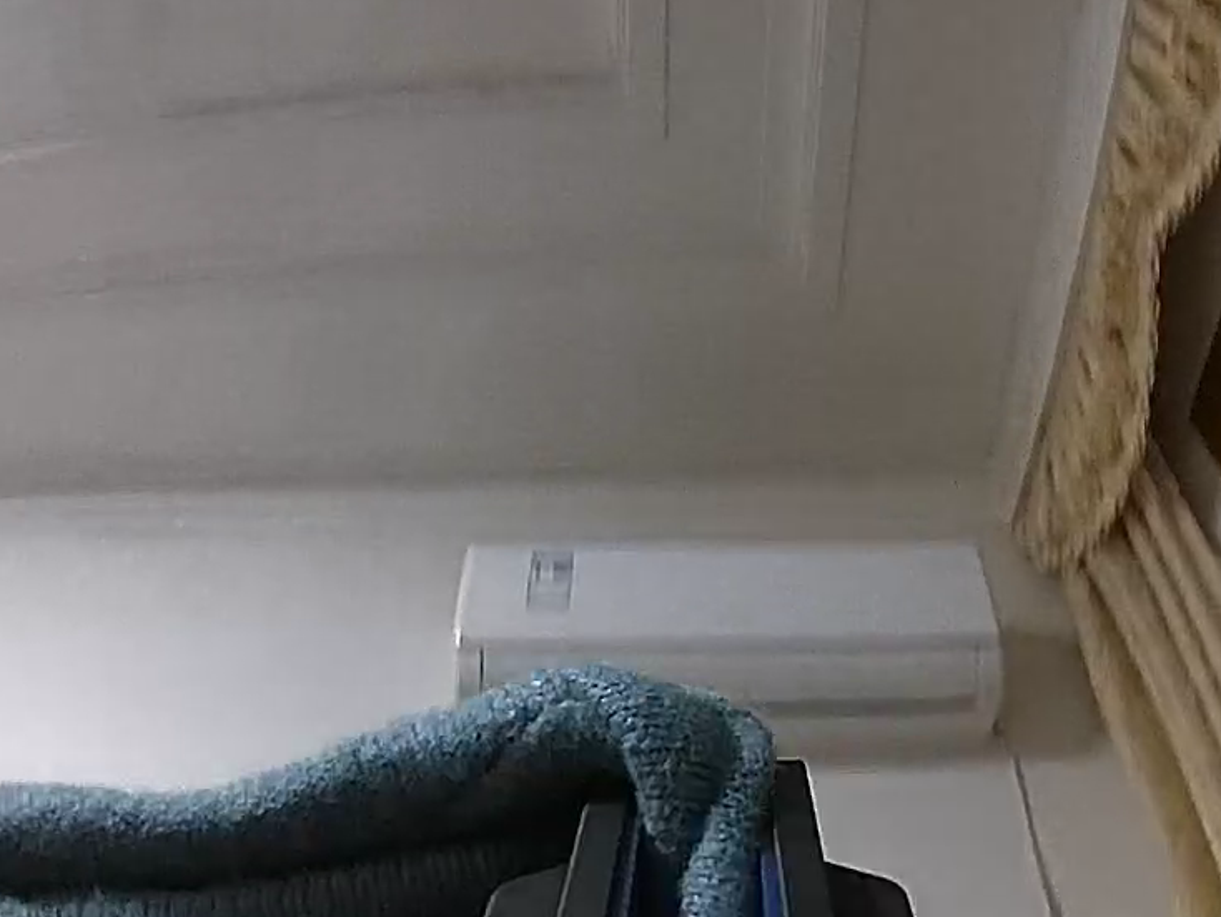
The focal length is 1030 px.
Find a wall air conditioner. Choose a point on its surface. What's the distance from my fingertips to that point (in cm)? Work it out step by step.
Where the fingertips would meet: at (710, 796), depth: about 12.9 cm
Wall air conditioner: at (852, 646), depth: about 149.9 cm
Forward = object depth - fingertip depth = 149.9 - 12.9 = 137.0 cm
Right of the fingertips: about 22.2 cm
Down from the fingertips: about 16.0 cm
Distance = sqrt(forward^2 + right^2 + down^2) = sqrt(137.0^2 + 22.2^2 + 16.0^2) = 139.7 cm
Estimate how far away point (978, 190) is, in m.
1.578
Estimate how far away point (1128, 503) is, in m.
1.590
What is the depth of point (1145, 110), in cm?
126.4
